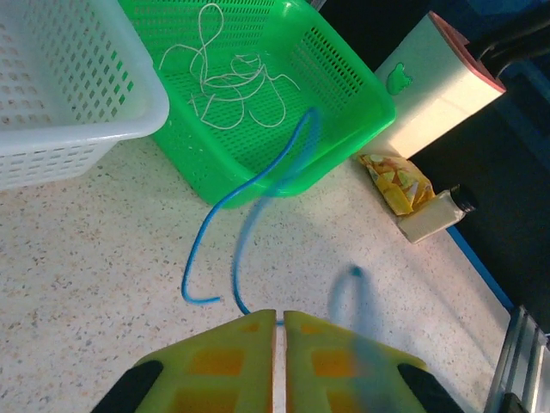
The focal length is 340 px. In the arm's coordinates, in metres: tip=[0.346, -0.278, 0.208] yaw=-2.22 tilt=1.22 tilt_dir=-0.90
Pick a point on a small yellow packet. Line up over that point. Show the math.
Small yellow packet: at (404, 185)
Going straight down, the gripper lands at: (121, 408)
Offset right in the picture ≈ 0.304 m
Offset up in the picture ≈ 0.302 m
Picture right, in the arm's axes = (cos(yaw), sin(yaw)) = (cos(-2.22), sin(-2.22)) = (-0.605, -0.797)
Picture up, in the arm's axes = (-sin(yaw), cos(yaw)) = (0.797, -0.605)
Move = offset right × picture right + offset up × picture up = 0.304 × (-0.605, -0.797) + 0.302 × (0.797, -0.605) = (0.057, -0.425) m
Goal = tip + move = (0.346, -0.278) + (0.057, -0.425) = (0.403, -0.703) m
Distance to move = √(0.057² + (-0.425)²) = 0.429 m
Lined up before moving (within 0.02 m)? 0.429 ≥ 0.02, so no
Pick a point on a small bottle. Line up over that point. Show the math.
Small bottle: at (449, 206)
Going straight down, the gripper lands at: (121, 408)
Offset right in the picture ≈ 0.344 m
Offset up in the picture ≈ 0.257 m
Picture right, in the arm's axes = (cos(yaw), sin(yaw)) = (cos(-2.22), sin(-2.22)) = (-0.605, -0.797)
Picture up, in the arm's axes = (-sin(yaw), cos(yaw)) = (0.797, -0.605)
Move = offset right × picture right + offset up × picture up = 0.344 × (-0.605, -0.797) + 0.257 × (0.797, -0.605) = (-0.003, -0.430) m
Goal = tip + move = (0.346, -0.278) + (-0.003, -0.430) = (0.343, -0.708) m
Distance to move = √((-0.003)² + (-0.430)²) = 0.430 m
Lined up before moving (within 0.02 m)? 0.430 ≥ 0.02, so no
